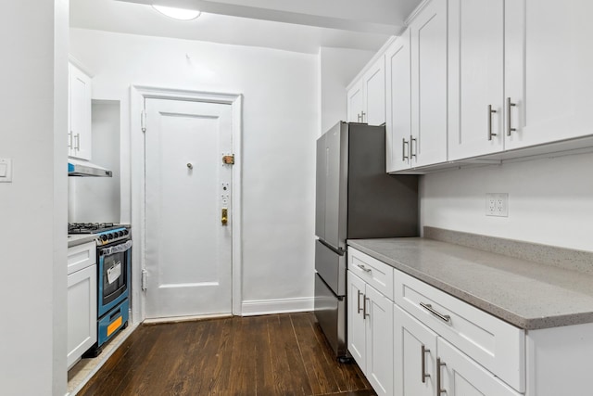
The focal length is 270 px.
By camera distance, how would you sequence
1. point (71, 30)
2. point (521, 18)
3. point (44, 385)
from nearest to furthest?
point (521, 18), point (44, 385), point (71, 30)

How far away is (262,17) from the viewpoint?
69.6 inches

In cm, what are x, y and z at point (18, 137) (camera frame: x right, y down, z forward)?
(-145, -31, 140)

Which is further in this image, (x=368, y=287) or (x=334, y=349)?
(x=334, y=349)

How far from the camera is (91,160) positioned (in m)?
2.56

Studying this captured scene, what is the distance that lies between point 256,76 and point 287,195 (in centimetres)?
127

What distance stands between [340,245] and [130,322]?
211 cm

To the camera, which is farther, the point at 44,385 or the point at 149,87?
the point at 149,87

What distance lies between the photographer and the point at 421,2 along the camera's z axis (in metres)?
1.66

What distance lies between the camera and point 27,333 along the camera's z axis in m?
1.42

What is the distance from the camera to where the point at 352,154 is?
192 cm

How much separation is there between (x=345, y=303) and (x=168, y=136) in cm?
222

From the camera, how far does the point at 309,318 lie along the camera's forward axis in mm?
2674

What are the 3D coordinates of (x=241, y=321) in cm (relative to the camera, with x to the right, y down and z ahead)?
(-53, 119, 261)

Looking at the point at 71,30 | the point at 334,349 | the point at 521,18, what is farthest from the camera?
the point at 71,30

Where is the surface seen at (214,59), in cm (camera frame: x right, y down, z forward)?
(-82, -139, 271)

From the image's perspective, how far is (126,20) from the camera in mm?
2359

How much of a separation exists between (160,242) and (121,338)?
0.84 metres

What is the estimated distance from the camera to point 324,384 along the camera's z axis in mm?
1707

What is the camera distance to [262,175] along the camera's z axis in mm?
2779

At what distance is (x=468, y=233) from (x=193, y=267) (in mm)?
2364

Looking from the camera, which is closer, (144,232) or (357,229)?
(357,229)

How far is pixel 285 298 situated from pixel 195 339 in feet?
3.04
